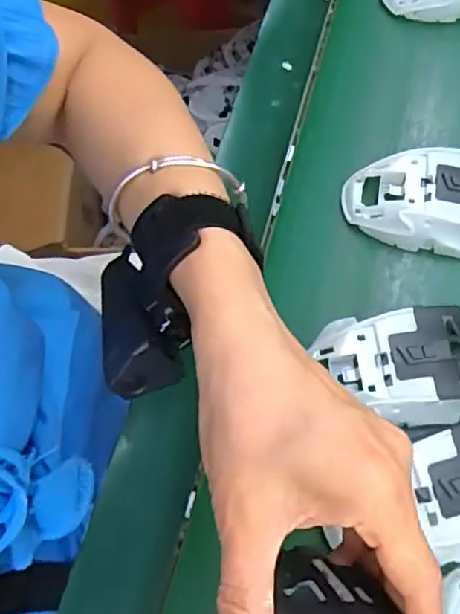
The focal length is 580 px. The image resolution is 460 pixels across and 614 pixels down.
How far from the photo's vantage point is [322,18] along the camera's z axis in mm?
440

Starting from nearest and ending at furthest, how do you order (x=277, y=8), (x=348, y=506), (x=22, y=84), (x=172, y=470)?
(x=348, y=506), (x=22, y=84), (x=172, y=470), (x=277, y=8)

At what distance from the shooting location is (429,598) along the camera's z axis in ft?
0.714

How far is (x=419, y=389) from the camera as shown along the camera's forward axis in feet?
1.059

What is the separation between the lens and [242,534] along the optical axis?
215 mm

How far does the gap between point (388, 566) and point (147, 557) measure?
180 mm

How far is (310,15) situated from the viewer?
0.440 meters

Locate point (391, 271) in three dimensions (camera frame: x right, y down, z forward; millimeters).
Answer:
(108, -24, 377)

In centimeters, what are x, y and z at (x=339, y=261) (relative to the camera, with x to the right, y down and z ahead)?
(7.5, -3.2, 38.6)

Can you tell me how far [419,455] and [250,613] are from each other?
0.135m

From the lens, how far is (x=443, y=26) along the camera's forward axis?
0.425 metres

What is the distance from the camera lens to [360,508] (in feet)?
0.671

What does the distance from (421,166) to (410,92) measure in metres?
0.094

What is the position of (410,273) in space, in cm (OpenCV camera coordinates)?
(12.0, -2.3, 37.4)

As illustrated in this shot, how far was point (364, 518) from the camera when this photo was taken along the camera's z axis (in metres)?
0.205

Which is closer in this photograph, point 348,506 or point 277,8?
point 348,506

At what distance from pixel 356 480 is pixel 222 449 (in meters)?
0.048

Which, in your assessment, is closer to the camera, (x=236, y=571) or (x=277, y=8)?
(x=236, y=571)

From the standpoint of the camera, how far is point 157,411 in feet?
1.173

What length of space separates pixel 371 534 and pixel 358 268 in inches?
8.08

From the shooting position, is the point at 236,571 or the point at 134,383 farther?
the point at 134,383

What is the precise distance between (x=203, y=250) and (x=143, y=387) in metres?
0.076

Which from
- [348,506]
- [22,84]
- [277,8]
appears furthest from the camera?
[277,8]
